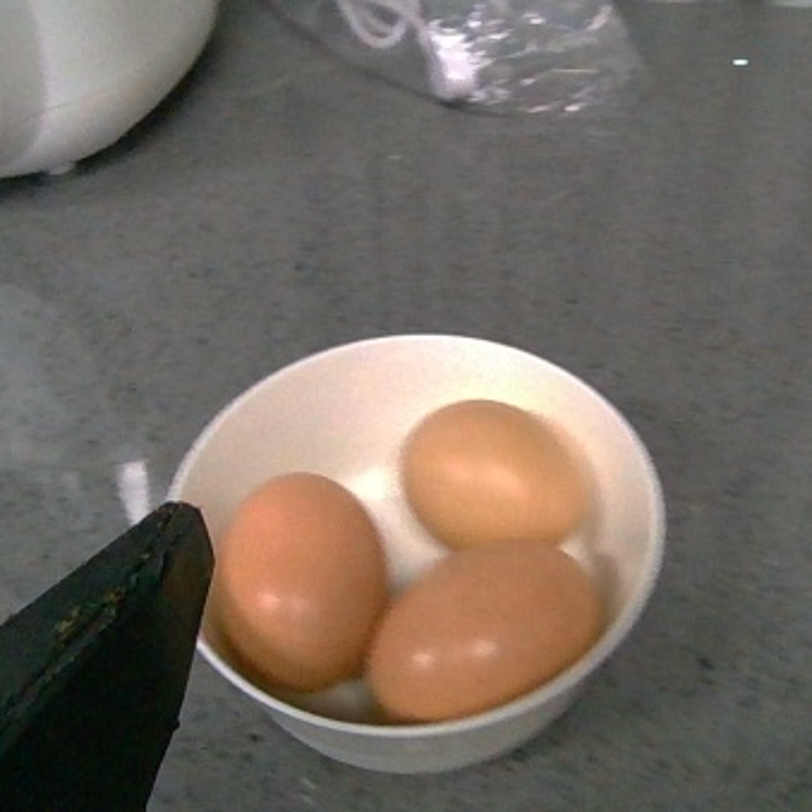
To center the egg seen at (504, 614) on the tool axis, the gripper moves 0.8 cm left and 9.1 cm down.
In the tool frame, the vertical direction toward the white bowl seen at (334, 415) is down.
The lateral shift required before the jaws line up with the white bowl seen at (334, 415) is 5.6 cm left.
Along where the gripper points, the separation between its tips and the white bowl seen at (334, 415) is 14.4 cm.
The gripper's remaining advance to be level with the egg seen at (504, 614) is 7.4 cm.
